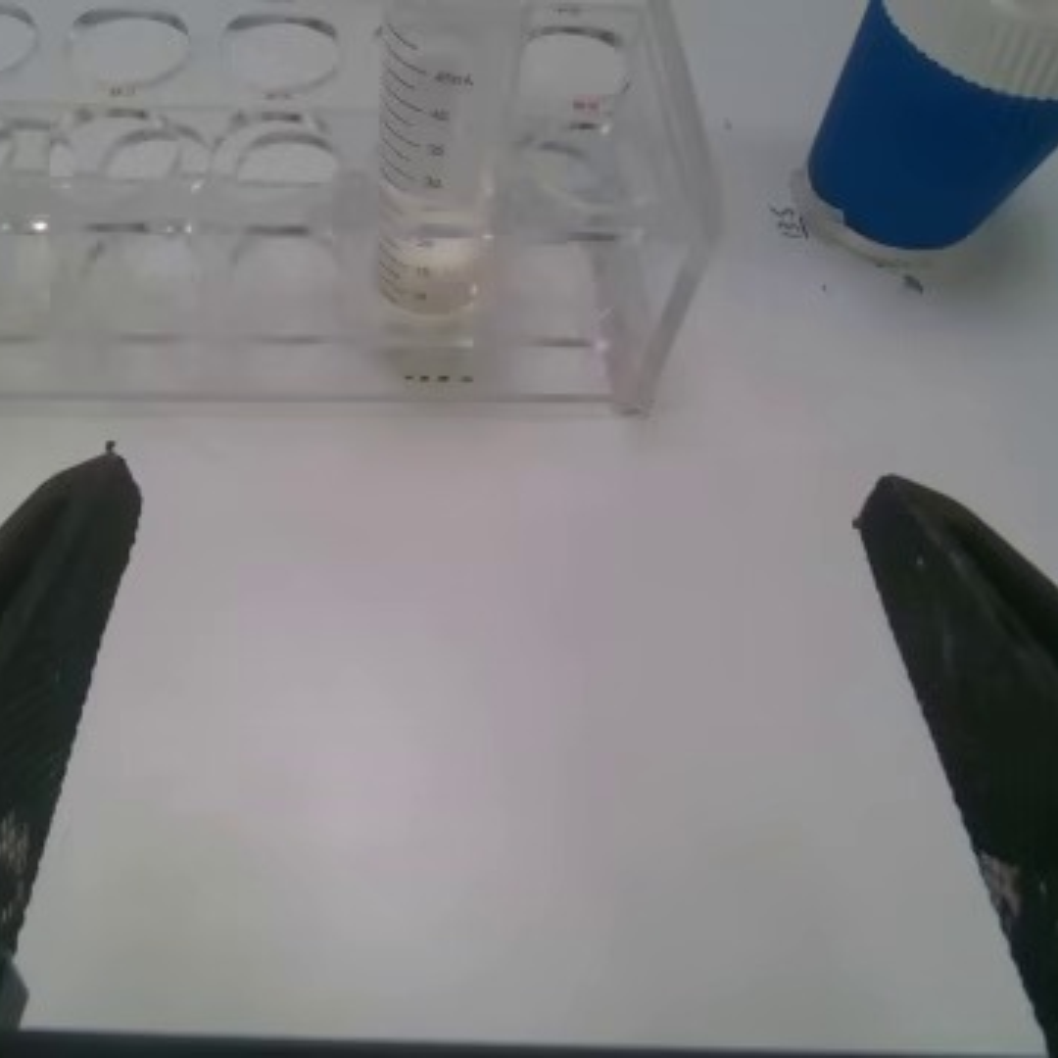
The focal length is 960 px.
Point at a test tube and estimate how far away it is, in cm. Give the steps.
Pixel: (442, 201)
Edge pixels: (381, 155), (499, 159)
Size in pixels = √((499 - 381)² + (159 - 155)²) = 118 px
True size ≈ 2.7 cm
Depth = focal length × true size / size in pixels = 960 × 2.7 / 118 = 22.0 cm
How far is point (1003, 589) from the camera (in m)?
0.101
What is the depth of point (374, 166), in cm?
23.6
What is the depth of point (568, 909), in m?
0.210
